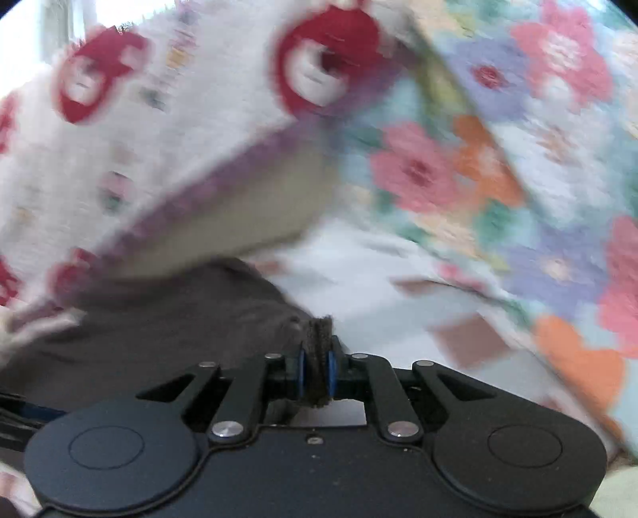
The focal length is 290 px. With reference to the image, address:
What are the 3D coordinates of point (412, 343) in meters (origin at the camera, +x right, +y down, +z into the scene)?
(0.098, 0.066, 0.285)

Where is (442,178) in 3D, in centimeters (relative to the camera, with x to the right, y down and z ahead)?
(21.2, -16.4, 44.7)

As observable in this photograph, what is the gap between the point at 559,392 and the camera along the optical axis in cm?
18.1

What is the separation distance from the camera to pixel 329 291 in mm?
393

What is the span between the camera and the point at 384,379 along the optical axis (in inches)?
3.20

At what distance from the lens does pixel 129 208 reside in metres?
0.488

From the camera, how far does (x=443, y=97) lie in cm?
39.9

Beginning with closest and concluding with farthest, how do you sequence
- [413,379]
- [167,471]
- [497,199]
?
[167,471]
[413,379]
[497,199]

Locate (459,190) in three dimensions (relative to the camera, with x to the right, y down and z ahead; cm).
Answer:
(23.6, -14.3, 43.7)

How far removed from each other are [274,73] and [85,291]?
1.998 ft

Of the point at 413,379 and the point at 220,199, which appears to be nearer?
the point at 413,379

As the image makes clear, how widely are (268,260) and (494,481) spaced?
49.1cm

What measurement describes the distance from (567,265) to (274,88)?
0.476 m

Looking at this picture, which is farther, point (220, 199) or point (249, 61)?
point (220, 199)

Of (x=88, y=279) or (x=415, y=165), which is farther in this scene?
(x=88, y=279)

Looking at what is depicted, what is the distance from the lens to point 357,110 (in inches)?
17.16

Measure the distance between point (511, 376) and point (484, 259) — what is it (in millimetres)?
163

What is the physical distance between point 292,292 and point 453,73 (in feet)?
1.342

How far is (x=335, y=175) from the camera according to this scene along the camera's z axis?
52.0 centimetres

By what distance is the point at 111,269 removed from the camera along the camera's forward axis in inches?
21.20

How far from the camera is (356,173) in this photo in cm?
49.0

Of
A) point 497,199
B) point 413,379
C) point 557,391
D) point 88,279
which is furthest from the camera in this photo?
point 88,279

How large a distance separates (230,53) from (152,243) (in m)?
0.385
